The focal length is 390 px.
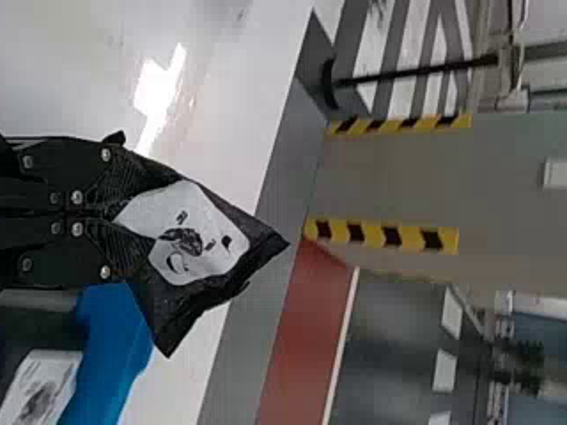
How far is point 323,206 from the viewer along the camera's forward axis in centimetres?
214.9

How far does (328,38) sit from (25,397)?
2441mm

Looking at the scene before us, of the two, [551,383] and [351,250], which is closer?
[351,250]

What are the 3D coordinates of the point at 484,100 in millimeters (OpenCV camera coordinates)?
(4200, -2358, 8107)

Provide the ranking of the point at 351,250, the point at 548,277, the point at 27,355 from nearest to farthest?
the point at 27,355
the point at 548,277
the point at 351,250

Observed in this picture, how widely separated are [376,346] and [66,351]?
11.583 ft

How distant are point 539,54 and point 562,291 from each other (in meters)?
8.366

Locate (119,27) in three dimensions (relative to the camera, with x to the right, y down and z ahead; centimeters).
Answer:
(-15.7, -17.7, 36.0)

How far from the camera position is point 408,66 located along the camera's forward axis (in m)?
3.632

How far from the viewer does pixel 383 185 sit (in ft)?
6.626

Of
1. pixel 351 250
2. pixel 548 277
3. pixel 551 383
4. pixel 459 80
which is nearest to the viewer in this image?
pixel 548 277

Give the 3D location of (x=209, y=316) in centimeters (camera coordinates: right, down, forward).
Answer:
(-9.6, 13.5, 49.8)

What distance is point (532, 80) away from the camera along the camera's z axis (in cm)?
925.0

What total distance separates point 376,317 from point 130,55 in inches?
133.92

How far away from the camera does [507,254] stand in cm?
163.5

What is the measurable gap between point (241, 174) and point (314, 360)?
7.330 feet

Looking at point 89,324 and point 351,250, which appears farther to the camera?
point 351,250

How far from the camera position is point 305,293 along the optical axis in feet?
7.767

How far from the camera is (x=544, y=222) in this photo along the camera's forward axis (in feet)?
5.230

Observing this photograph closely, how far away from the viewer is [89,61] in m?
0.338

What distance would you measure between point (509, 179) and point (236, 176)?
5.295 ft

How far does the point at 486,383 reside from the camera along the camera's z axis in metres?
10.852

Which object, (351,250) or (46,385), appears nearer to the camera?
(46,385)
